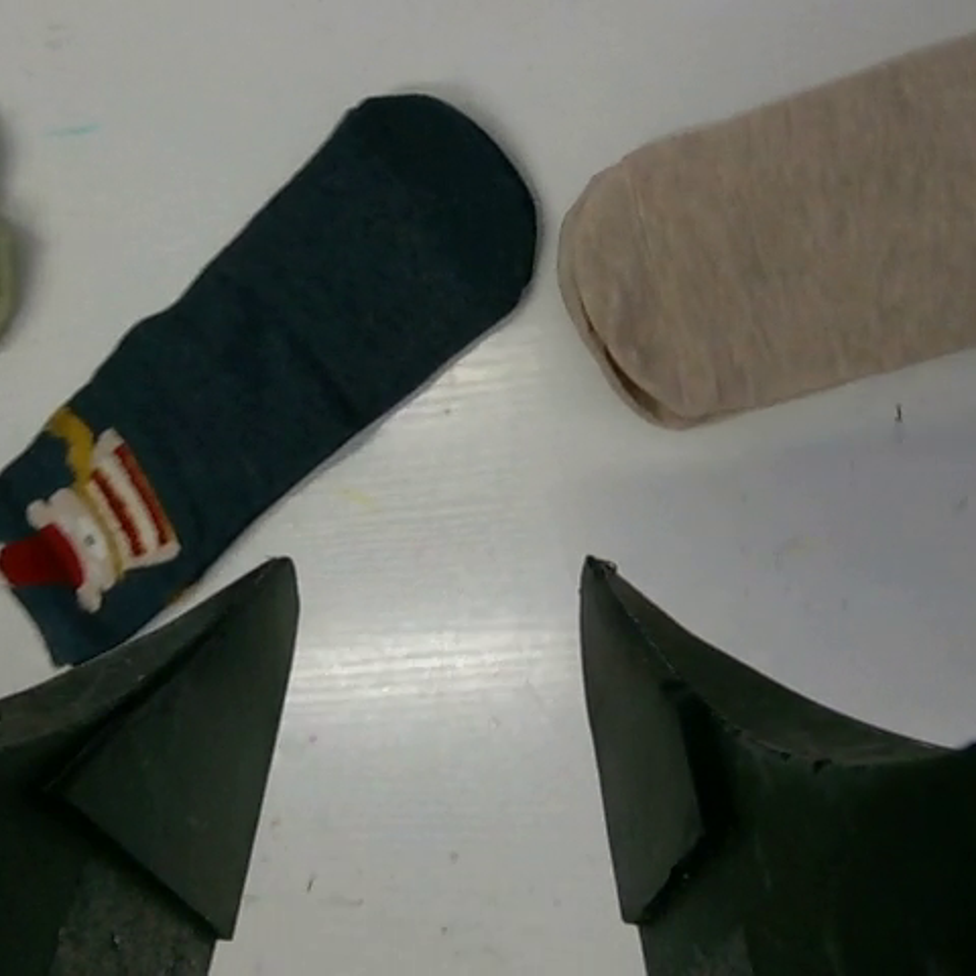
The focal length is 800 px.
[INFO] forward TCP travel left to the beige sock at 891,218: 11 cm
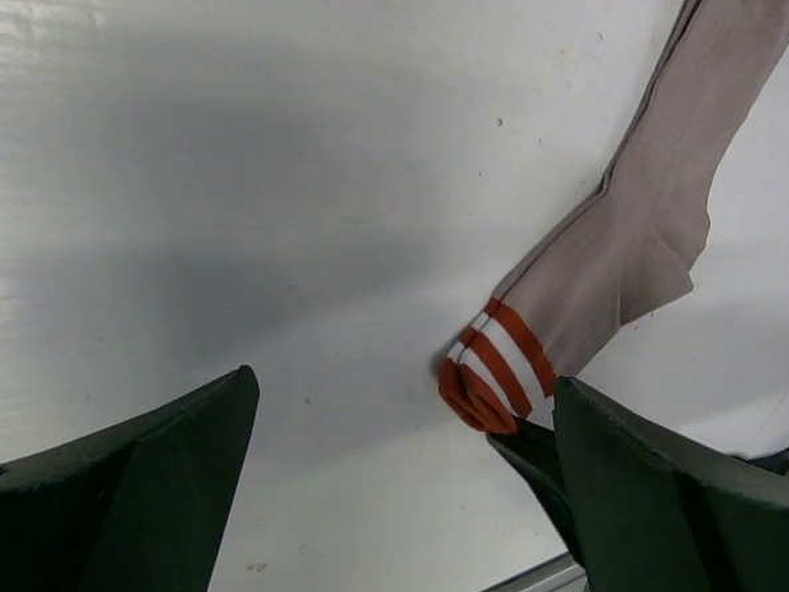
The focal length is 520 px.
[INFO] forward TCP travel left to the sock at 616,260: 13 cm
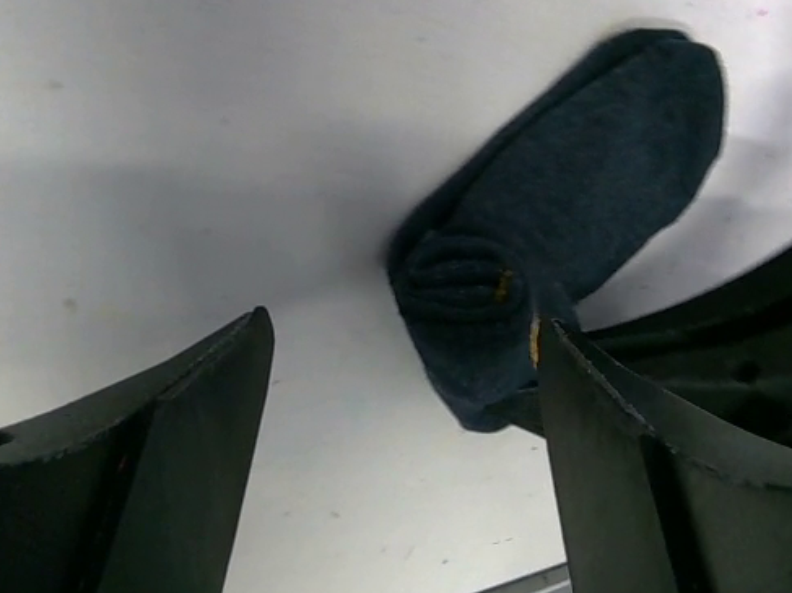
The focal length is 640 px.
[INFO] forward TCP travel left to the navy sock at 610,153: 8 cm
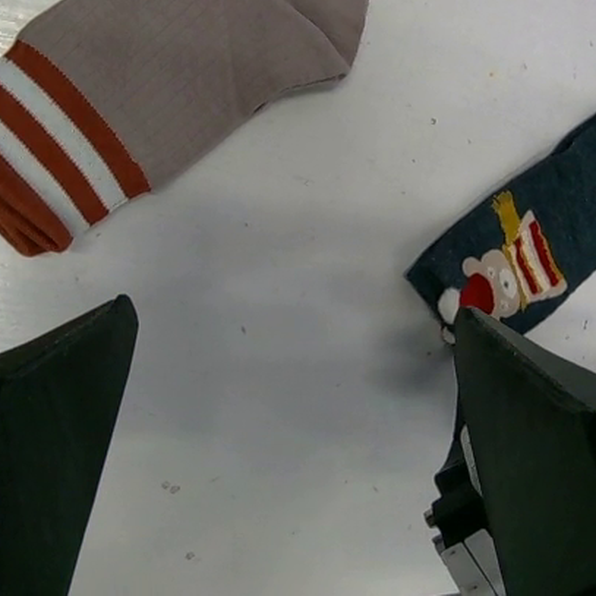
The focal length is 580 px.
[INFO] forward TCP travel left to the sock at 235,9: 15 cm
